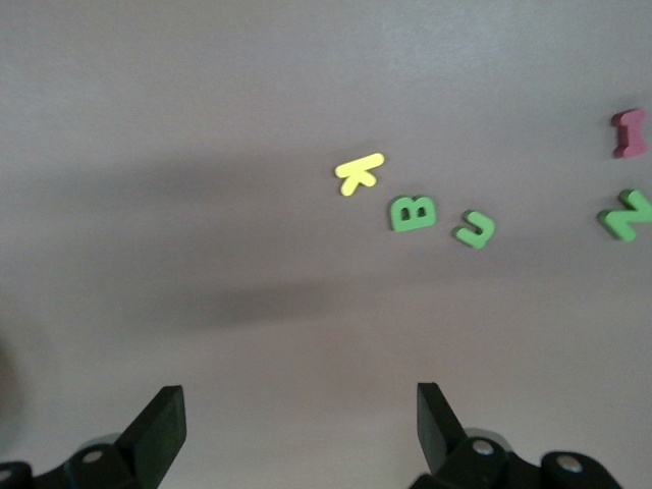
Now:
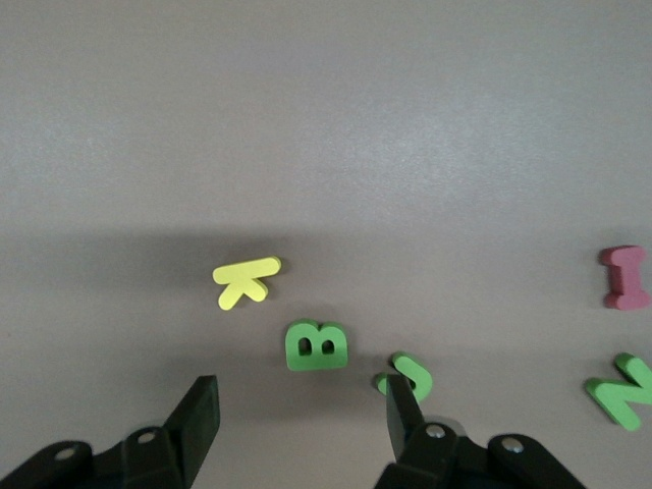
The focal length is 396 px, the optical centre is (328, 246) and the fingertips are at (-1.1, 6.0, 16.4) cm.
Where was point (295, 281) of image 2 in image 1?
[394, 168]
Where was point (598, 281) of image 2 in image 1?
[610, 139]
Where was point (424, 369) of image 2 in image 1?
[488, 218]
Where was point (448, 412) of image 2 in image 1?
[505, 247]
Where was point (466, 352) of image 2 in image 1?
[515, 204]
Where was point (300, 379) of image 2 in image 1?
[403, 237]
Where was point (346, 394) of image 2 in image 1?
[436, 245]
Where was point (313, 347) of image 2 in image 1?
[411, 213]
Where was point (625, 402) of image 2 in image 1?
[626, 223]
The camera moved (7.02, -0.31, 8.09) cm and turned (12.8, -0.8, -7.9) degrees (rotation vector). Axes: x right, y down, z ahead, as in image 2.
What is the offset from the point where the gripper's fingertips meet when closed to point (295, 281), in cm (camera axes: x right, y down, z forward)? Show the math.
Match in image 1: (394, 168)
Lens distortion: small
Without the rotation = (394, 168) rotated by (-12.8, 0.8, 7.9) degrees = (403, 267)
Parallax in x = 403 − 295 = 108 px
Pixels from centre = 403 − 328 = 75 px
Depth = (focal length × move right − pixels from centre × move ahead) ÷ parallax = (396 × 7.02 − 75 × 8.09) ÷ 108 = (2779.92 − 606.75) ÷ 108 = 2173.17 ÷ 108 = 20.1 cm
Right of the camera = (x − centre x) × depth ÷ focal length = (295 − 328) × 20.1 ÷ 396 = -1.7 cm
Down from the camera = (y − centre y) × depth ÷ focal length = (281 − 246) × 20.1 ÷ 396 = 1.8 cm
Offset = (right, down, depth) − fingertips = (-1.7, 1.8, 20.1) − (-1.1, 6.0, 16.4) = (-0.6, -4.2, 3.7) cm
Would the fingertips close on that exact spot? no
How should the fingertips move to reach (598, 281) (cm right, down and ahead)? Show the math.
Match in image 1: (610, 139)
Lens distortion: small, but the point shifts too little to triangulate reliably
Estimated depth ≈ 20.2 cm
Right of the camera ≈ 14.0 cm
Down from the camera ≈ 1.8 cm
Offset = (right, down, depth) − fingertips = (14.0, 1.8, 20.2) − (-1.1, 6.0, 16.4) = (15.1, -4.2, 3.8) cm
Would the fingertips close on that exact spot? no
